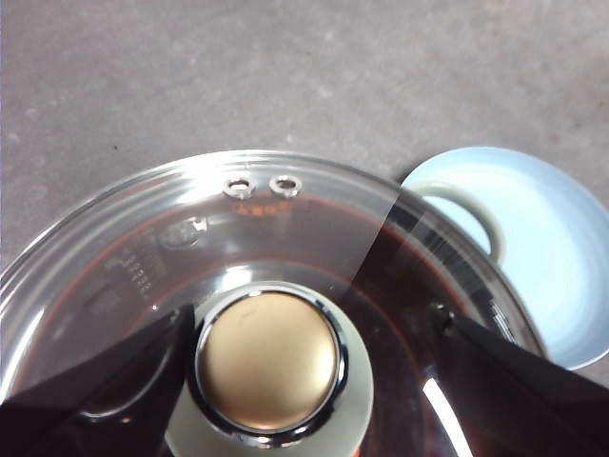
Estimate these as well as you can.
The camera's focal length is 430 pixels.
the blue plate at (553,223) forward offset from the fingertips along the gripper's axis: 256 millimeters
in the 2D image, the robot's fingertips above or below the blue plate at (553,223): below
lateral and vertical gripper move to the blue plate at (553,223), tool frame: right: 219 millimeters, then down: 61 millimeters
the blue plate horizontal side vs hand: right
